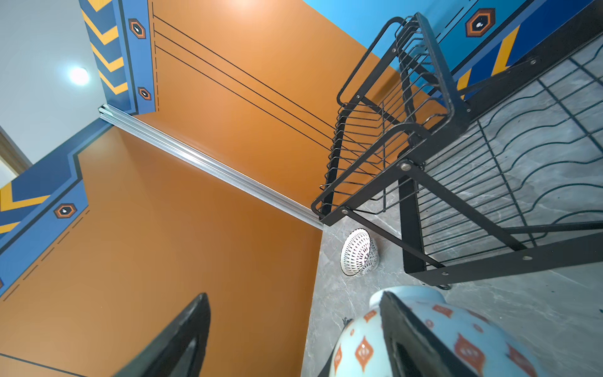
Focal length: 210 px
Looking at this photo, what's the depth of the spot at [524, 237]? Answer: I'd estimate 28 centimeters.
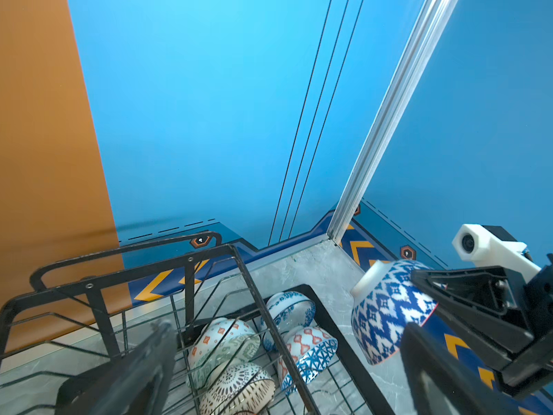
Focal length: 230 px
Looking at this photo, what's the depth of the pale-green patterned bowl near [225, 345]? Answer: I'd estimate 35 centimeters.
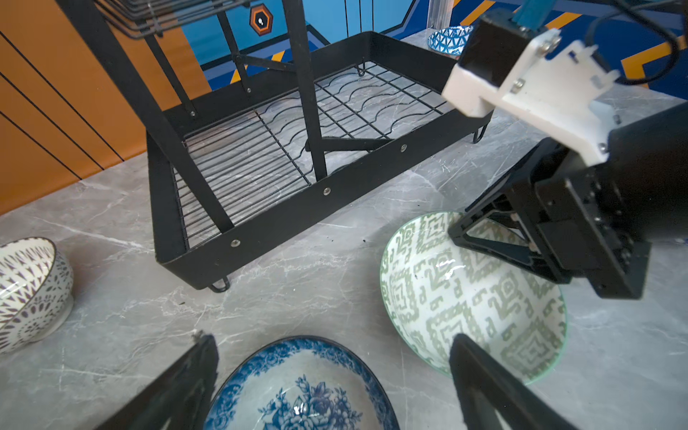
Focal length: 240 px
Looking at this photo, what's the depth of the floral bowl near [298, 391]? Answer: I'd estimate 18 centimeters.
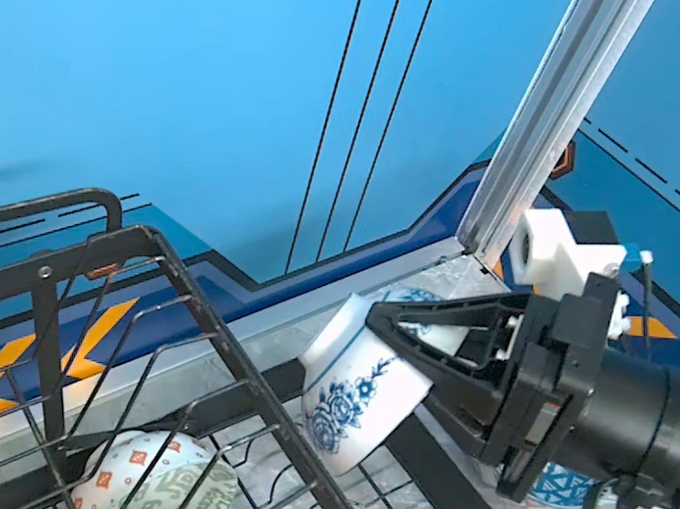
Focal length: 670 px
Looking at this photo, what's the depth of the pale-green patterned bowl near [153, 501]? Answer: I'd estimate 36 centimeters.
